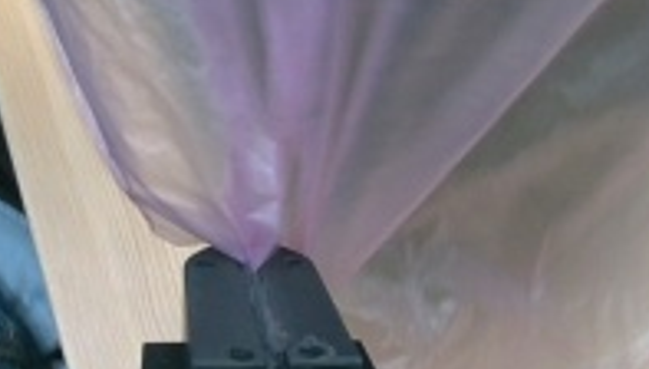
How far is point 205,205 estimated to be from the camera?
0.385 ft

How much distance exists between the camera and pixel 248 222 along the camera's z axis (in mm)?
116

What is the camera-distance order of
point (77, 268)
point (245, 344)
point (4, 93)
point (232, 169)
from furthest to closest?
1. point (4, 93)
2. point (77, 268)
3. point (232, 169)
4. point (245, 344)

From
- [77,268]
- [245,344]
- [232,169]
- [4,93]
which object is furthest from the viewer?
[4,93]

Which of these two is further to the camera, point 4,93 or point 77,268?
point 4,93

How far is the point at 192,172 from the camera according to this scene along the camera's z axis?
117mm

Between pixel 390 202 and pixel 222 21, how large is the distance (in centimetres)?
4.9

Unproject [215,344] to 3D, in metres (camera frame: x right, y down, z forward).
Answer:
(-0.013, 0.019, 0.083)

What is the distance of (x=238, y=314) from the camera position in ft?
0.299

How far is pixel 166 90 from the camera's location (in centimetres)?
11.3

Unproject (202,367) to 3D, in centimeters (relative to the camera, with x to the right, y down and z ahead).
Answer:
(-1.4, 2.0, 7.8)

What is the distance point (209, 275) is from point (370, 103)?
3.8 centimetres

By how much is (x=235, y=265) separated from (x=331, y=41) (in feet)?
0.123

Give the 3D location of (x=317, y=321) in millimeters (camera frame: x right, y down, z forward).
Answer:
(-1, 17, 89)

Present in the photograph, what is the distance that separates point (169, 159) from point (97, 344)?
0.413 feet

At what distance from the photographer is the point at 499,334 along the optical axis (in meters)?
0.205

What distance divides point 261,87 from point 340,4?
16 millimetres

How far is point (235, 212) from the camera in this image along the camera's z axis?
0.116 m

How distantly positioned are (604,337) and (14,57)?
0.824 ft

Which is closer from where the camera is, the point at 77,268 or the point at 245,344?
the point at 245,344

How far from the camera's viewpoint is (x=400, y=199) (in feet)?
0.452

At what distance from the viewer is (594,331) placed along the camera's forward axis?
215 millimetres
